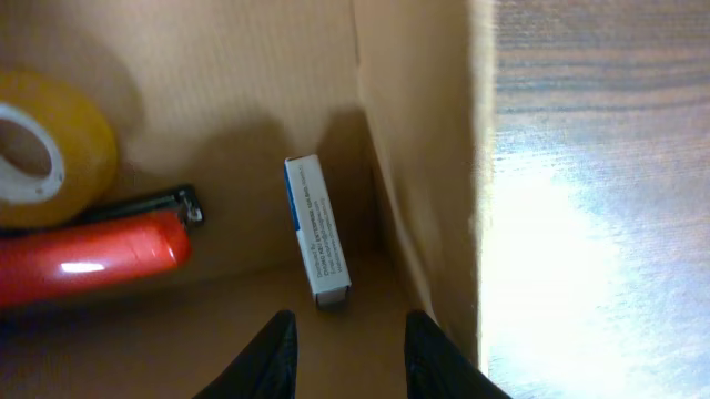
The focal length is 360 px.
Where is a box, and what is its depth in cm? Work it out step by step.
Pixel: (308, 201)
Opposite edges: (296, 236), (335, 226)
Size in pixels = sqrt((335 - 296)^2 + (236 - 226)^2) = 40 px
Actual size: about 1.4 cm
Distance = focal length * actual size / size in pixels = 360 * 1.4 / 40 = 12.6 cm
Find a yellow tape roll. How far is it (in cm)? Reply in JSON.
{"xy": [46, 106], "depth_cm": 12.6}
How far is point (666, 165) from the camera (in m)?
0.193
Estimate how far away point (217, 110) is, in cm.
14.7
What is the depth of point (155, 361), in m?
0.129
